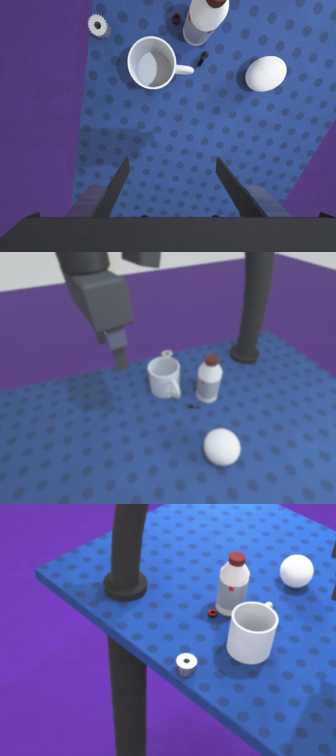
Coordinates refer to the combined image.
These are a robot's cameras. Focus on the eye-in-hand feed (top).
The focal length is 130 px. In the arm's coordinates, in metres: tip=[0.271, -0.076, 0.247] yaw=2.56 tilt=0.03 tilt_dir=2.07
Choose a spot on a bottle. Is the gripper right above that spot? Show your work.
Bottle: pixel (204, 20)
Spot straight below the gripper: (168, 123)
Error right in the picture ≈ 0.047 m
Error up in the picture ≈ 0.176 m
Picture right, in the arm's axes = (cos(yaw), sin(yaw)) = (cos(2.56), sin(2.56)) = (-0.836, 0.549)
Picture up, in the arm's axes = (-sin(yaw), cos(yaw)) = (-0.549, -0.836)
Move = error right * picture right + error up * picture up = 0.047 * (-0.836, 0.549) + 0.176 * (-0.549, -0.836) = (-0.136, -0.121) m
New position = tip + move = (0.271, -0.076) + (-0.136, -0.121) = (0.135, -0.197) m
Length of the move = sqrt((-0.136)^2 + (-0.121)^2) = 0.182 m
Lined up (within 0.02 m)? 0.182 >= 0.02, so no
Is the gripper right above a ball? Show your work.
Ball: pixel (266, 73)
Spot straight below the gripper: (168, 123)
Error right in the picture ≈ 0.176 m
Error up in the picture ≈ 0.109 m
Picture right, in the arm's axes = (cos(yaw), sin(yaw)) = (cos(2.56), sin(2.56)) = (-0.836, 0.549)
Picture up, in the arm's axes = (-sin(yaw), cos(yaw)) = (-0.549, -0.836)
Move = error right * picture right + error up * picture up = 0.176 * (-0.836, 0.549) + 0.109 * (-0.549, -0.836) = (-0.207, 0.006) m
New position = tip + move = (0.271, -0.076) + (-0.207, 0.006) = (0.064, -0.070) m
Length of the move = sqrt((-0.207)^2 + 0.006^2) = 0.207 m
Lined up (within 0.02 m)? 0.207 >= 0.02, so no
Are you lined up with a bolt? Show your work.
Bolt: pixel (203, 58)
Spot straight below the gripper: (168, 123)
Error right in the picture ≈ 0.072 m
Error up in the picture ≈ 0.143 m
Picture right, in the arm's axes = (cos(yaw), sin(yaw)) = (cos(2.56), sin(2.56)) = (-0.836, 0.549)
Picture up, in the arm's axes = (-sin(yaw), cos(yaw)) = (-0.549, -0.836)
Move = error right * picture right + error up * picture up = 0.072 * (-0.836, 0.549) + 0.143 * (-0.549, -0.836) = (-0.139, -0.080) m
New position = tip + move = (0.271, -0.076) + (-0.139, -0.080) = (0.132, -0.156) m
Length of the move = sqrt((-0.139)^2 + (-0.080)^2) = 0.160 m
Lined up (within 0.02 m)? 0.160 >= 0.02, so no
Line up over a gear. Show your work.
Gear: pixel (96, 25)
Spot straight below the gripper: (168, 123)
Error right in the picture ≈ -0.140 m
Error up in the picture ≈ 0.197 m
Picture right, in the arm's axes = (cos(yaw), sin(yaw)) = (cos(2.56), sin(2.56)) = (-0.836, 0.549)
Picture up, in the arm's axes = (-sin(yaw), cos(yaw)) = (-0.549, -0.836)
Move = error right * picture right + error up * picture up = -0.140 * (-0.836, 0.549) + 0.197 * (-0.549, -0.836) = (0.009, -0.242) m
New position = tip + move = (0.271, -0.076) + (0.009, -0.242) = (0.280, -0.318) m
Length of the move = sqrt(0.009^2 + (-0.242)^2) = 0.242 m
Already lined up (within 0.02 m)? 0.242 >= 0.02, so no
